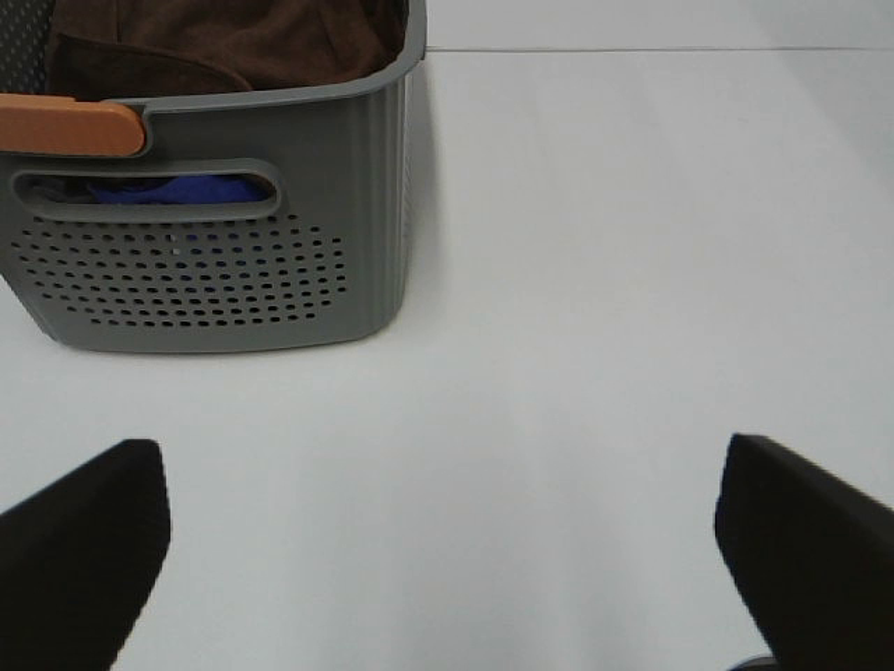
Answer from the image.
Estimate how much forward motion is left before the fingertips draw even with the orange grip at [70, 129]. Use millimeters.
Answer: 198 mm
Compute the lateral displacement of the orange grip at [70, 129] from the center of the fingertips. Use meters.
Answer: left: 0.153 m
